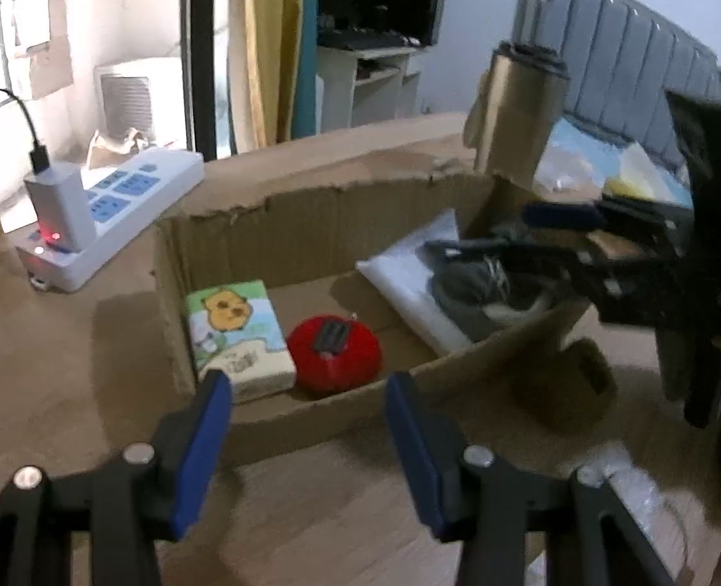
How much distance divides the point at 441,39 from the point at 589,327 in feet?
6.58

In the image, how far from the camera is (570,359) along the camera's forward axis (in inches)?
8.39

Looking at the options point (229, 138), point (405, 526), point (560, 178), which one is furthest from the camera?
point (229, 138)

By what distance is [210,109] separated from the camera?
43.13 inches

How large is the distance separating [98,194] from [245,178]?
0.480 ft

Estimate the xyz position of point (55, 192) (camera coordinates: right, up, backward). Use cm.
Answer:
(-18.8, 6.3, -18.3)

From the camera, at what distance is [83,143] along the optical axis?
1.81 meters

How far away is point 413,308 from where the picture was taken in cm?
24.6

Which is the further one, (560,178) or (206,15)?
(206,15)

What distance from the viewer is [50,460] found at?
0.14m

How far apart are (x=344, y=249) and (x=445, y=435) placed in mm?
187

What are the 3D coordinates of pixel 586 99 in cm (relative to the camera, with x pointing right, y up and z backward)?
(129.0, 103.5, -170.5)

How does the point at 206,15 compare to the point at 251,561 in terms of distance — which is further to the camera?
the point at 206,15

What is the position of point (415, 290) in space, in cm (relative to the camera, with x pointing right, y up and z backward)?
(3.6, 0.2, -25.8)

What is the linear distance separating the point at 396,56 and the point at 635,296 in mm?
1611

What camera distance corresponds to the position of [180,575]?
0.12 m

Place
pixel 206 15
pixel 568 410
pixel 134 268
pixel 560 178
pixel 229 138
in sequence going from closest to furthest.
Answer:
pixel 568 410
pixel 134 268
pixel 560 178
pixel 206 15
pixel 229 138

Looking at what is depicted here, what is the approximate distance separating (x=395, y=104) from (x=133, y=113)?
1.52m

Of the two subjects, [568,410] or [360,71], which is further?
[360,71]

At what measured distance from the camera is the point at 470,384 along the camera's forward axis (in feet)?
0.71

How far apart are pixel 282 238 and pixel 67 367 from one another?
0.16m

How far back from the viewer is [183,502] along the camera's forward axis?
0.212 ft

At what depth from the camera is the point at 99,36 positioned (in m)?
1.52
